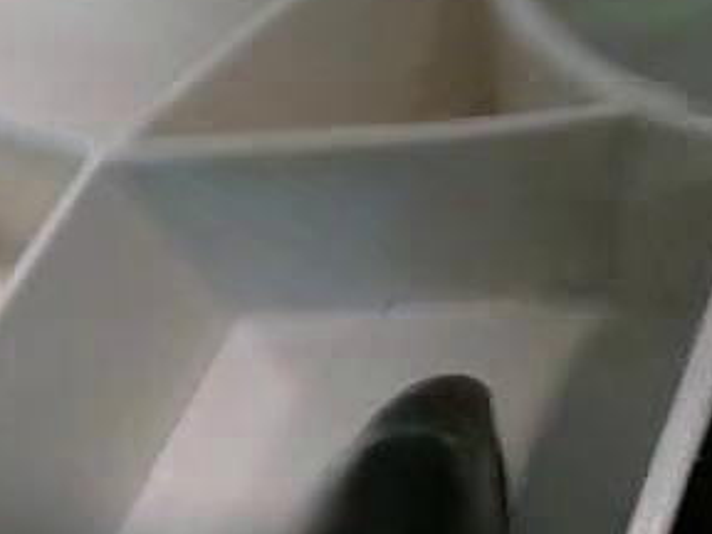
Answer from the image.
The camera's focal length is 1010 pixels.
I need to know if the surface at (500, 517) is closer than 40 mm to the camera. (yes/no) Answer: No
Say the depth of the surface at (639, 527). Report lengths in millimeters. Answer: 72
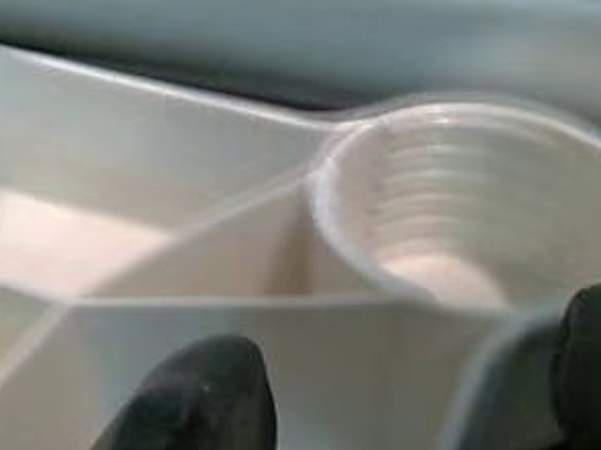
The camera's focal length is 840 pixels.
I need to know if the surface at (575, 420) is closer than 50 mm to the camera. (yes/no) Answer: No
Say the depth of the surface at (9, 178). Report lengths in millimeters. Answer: 192
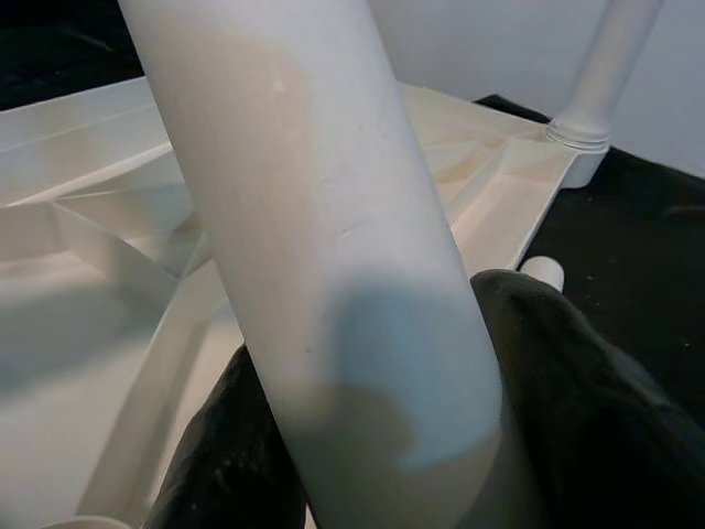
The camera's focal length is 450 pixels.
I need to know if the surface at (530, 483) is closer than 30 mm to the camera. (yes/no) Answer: No
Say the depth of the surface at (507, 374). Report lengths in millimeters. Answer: 69
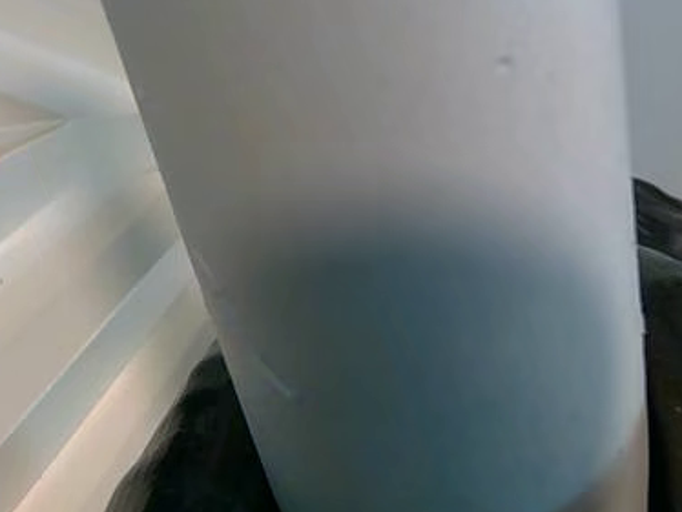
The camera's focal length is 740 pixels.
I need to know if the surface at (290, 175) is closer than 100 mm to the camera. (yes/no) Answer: Yes
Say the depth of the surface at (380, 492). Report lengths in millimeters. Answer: 58
